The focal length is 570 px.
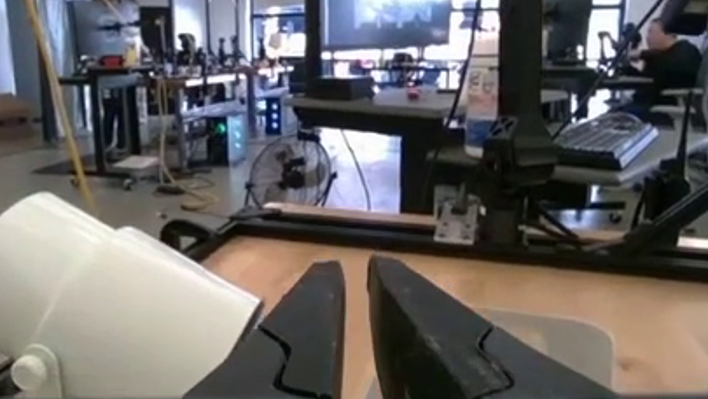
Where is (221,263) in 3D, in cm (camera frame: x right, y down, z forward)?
(-17.2, 8.2, 72.2)

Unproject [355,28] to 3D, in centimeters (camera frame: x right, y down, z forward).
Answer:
(0.2, -42.1, 139.2)

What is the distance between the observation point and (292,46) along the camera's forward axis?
507.6 cm

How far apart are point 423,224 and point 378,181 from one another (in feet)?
8.340

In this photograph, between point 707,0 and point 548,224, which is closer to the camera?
point 707,0

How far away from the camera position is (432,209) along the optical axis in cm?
118.2

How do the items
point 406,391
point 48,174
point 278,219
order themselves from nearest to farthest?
point 406,391 < point 278,219 < point 48,174

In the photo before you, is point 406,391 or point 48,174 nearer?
point 406,391

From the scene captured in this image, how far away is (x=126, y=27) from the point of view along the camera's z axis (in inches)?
172.11

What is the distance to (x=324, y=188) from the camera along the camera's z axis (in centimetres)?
343.7

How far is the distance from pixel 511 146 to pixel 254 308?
468 mm

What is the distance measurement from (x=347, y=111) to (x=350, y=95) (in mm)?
71

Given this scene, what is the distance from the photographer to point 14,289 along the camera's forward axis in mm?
282

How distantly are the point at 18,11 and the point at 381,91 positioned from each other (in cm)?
573.2

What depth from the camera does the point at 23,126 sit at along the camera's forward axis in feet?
18.505

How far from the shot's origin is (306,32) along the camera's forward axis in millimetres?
1298

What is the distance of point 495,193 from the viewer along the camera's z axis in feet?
2.427

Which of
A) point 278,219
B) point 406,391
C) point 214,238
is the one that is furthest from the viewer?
point 278,219

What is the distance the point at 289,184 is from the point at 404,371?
3.495 metres

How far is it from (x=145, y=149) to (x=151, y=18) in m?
1.139

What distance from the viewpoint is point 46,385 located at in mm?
275

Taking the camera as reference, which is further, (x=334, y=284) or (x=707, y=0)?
(x=707, y=0)

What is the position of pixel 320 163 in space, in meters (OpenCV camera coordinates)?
(-0.218, -0.229, 3.607)
